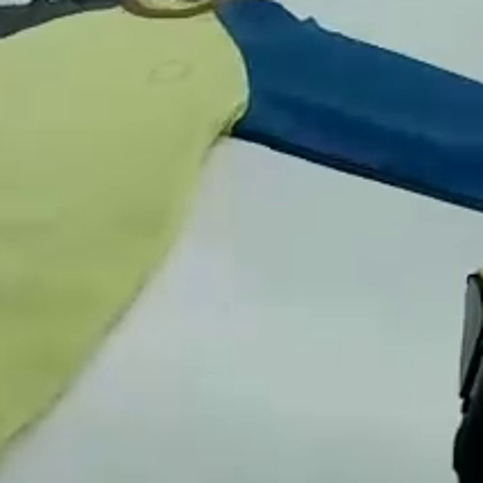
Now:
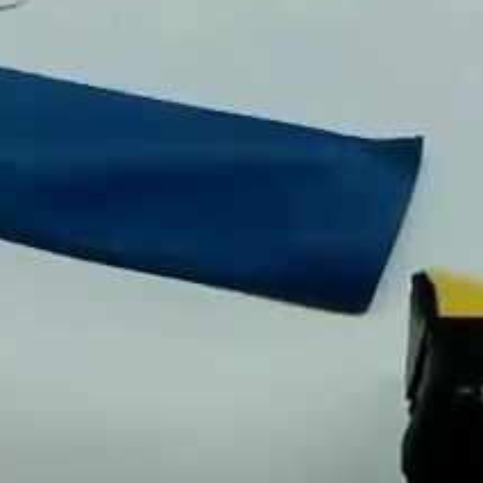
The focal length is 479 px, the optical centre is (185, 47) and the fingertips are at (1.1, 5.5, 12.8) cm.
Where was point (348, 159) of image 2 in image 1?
out of view
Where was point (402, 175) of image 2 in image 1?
out of view
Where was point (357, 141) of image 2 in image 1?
out of view
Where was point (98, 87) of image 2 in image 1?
[460, 75]
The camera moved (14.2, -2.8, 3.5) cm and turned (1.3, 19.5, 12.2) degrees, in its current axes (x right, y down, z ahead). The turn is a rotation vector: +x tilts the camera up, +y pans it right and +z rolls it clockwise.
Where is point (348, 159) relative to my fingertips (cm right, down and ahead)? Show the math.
In image 1: out of view, so can't triangulate
Estimated depth ≈ 20.6 cm
Right of the camera ≈ 7.4 cm
Down from the camera ≈ 5.1 cm
From the fingertips = (right, down, depth) - fingertips = (7.4, 5.1, 20.6) - (1.1, 5.5, 12.8) = (6.3, -0.4, 7.8) cm
Is that point where the fingertips would close? no
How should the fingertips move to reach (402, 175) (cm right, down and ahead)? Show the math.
In image 1: out of view, so can't triangulate
Estimated depth ≈ 18.9 cm
Right of the camera ≈ 9.5 cm
Down from the camera ≈ 5.6 cm
From the fingertips = (right, down, depth) - fingertips = (9.5, 5.6, 18.9) - (1.1, 5.5, 12.8) = (8.4, 0.1, 6.1) cm
Is that point where the fingertips would close? no
